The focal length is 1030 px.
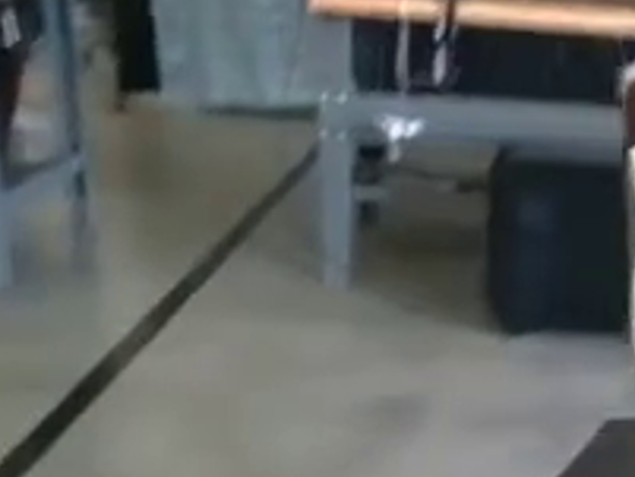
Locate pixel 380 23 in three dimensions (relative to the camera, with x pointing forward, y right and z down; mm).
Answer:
(2943, 185, -599)

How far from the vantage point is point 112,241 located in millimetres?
3351

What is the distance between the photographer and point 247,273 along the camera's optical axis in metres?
3.08

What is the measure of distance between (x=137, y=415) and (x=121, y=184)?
68.48 inches

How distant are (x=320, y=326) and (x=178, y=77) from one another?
2364mm

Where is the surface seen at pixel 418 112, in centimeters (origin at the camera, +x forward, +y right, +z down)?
(284.2, 28.1, -34.5)

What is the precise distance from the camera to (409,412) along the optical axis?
2.28 meters

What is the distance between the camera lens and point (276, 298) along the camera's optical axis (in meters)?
2.92

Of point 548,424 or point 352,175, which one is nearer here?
point 548,424

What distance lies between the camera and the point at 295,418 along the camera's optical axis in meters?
2.27

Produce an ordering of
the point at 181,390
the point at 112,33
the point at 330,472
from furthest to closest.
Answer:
the point at 112,33
the point at 181,390
the point at 330,472

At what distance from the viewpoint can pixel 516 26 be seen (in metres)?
2.80

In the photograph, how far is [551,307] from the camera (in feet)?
8.63

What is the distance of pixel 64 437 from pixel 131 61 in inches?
112.33

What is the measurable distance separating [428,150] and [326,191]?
339mm

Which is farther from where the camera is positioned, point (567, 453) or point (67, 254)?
point (67, 254)

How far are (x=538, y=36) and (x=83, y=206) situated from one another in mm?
1550

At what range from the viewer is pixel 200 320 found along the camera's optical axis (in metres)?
2.79

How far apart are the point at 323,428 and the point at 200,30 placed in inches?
113.35

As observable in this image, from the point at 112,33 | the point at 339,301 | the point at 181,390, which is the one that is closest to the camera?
the point at 181,390

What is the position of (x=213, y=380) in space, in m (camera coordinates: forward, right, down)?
(2.450, -0.223, 0.326)

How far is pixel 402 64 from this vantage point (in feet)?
9.60

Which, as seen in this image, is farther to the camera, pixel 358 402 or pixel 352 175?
pixel 352 175
